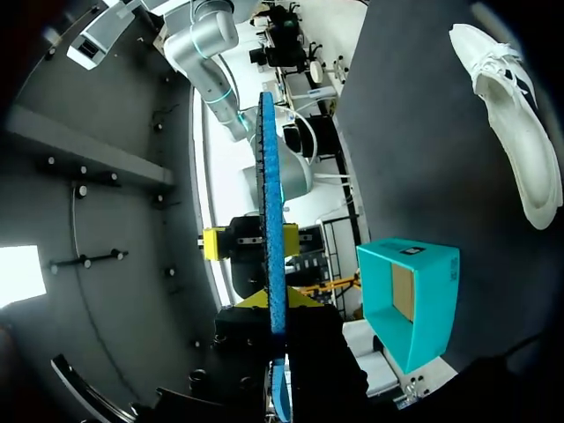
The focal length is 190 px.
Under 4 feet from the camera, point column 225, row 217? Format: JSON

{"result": false}

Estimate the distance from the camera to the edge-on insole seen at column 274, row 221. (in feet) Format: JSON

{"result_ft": 0.2}

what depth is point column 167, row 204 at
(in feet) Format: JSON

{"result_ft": 9.7}

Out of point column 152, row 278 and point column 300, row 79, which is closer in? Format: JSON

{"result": "point column 152, row 278"}

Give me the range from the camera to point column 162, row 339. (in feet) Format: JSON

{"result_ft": 6.3}

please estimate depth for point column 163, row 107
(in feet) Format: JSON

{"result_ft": 9.6}

